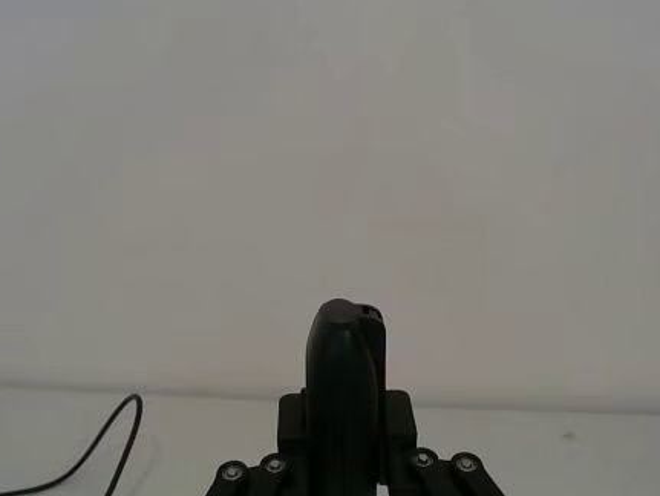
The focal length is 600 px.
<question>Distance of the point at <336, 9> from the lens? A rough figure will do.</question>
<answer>48 cm</answer>
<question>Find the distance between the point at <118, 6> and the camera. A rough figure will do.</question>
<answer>50 cm</answer>
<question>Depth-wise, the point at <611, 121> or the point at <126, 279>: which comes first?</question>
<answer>the point at <611, 121></answer>
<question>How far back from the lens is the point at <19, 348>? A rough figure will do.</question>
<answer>66 cm</answer>
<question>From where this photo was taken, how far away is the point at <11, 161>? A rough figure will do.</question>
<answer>57 cm</answer>
